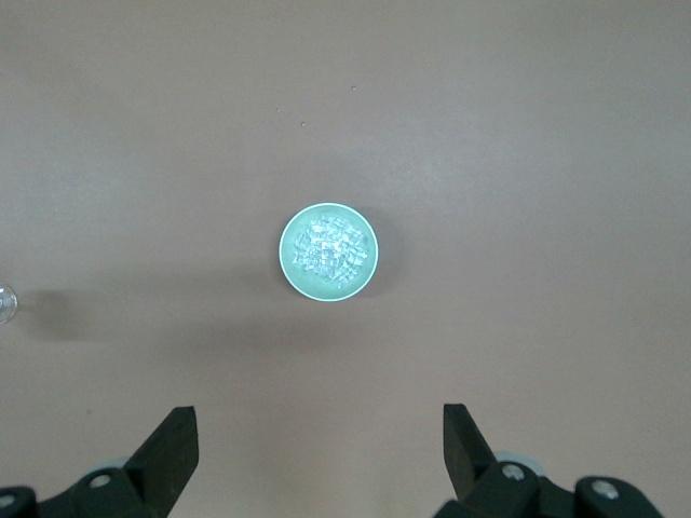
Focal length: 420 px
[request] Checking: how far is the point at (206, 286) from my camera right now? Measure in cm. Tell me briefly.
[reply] Around 63.0 cm.
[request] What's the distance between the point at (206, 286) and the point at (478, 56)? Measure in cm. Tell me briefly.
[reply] ~51.5 cm
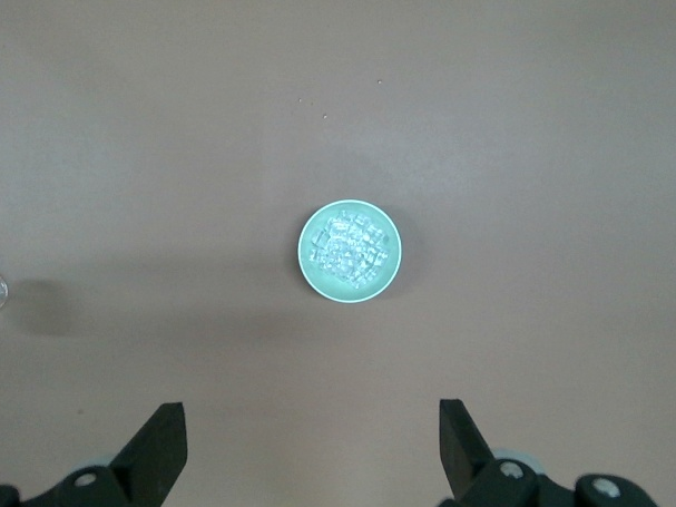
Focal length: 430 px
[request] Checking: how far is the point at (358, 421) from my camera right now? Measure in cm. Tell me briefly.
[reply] Around 64.5 cm.
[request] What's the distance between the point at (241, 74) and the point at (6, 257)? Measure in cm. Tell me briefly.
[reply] ~42.3 cm
